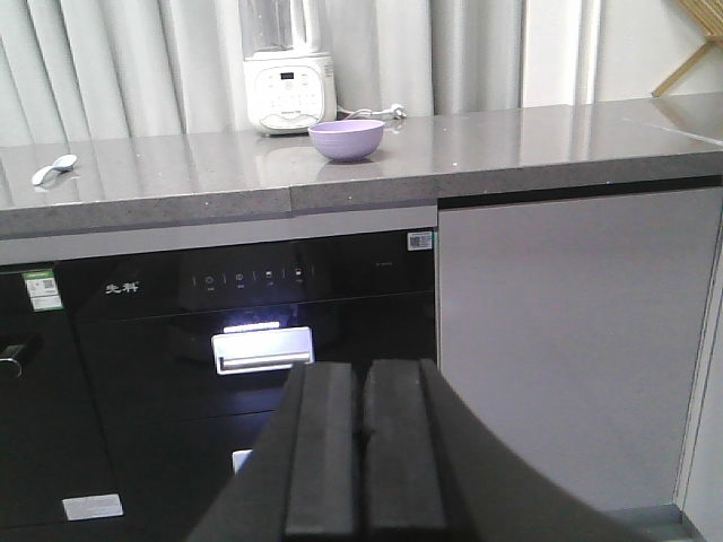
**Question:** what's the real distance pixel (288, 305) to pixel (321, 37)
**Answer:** 65.0 cm

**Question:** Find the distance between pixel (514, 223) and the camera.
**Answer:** 89.8 cm

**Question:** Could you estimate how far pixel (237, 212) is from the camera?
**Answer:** 84.9 cm

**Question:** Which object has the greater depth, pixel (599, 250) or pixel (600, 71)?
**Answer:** pixel (600, 71)

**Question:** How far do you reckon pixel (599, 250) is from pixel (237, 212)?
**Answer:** 58.5 cm

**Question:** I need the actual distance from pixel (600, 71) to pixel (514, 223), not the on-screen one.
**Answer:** 77.8 cm

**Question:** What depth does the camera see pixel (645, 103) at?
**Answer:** 137.2 cm

